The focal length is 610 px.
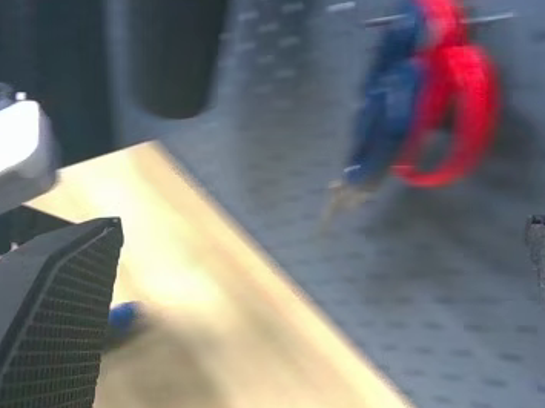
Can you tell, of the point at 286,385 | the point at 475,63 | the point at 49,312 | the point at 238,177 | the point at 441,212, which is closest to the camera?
the point at 49,312

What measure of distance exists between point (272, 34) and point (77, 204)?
0.888ft

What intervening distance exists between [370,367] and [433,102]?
0.803 feet

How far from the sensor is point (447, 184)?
324 millimetres

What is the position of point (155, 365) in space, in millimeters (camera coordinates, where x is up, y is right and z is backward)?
(-116, -84, -437)

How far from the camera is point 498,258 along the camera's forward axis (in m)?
0.315

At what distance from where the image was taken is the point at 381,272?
40.3 cm

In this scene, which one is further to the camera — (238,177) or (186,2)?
(238,177)

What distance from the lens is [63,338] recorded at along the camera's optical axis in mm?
78

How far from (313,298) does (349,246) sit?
0.265 ft

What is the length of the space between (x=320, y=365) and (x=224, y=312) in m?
0.086

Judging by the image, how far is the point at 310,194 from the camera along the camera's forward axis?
44.1 cm

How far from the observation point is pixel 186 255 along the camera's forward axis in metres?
0.528

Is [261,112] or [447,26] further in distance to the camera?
[261,112]

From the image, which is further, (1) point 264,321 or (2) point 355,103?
(1) point 264,321

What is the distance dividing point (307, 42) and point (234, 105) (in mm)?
122

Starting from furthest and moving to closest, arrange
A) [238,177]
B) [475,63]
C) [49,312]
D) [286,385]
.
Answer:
[238,177] → [286,385] → [475,63] → [49,312]

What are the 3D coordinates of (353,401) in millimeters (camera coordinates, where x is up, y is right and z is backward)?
(-137, 56, -427)

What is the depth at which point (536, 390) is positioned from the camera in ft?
1.058

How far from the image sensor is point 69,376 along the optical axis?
8.1cm

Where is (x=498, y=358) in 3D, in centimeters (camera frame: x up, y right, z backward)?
(-8.5, 12.4, -33.8)

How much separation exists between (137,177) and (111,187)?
30 millimetres

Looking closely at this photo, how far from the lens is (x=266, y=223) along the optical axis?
0.513m
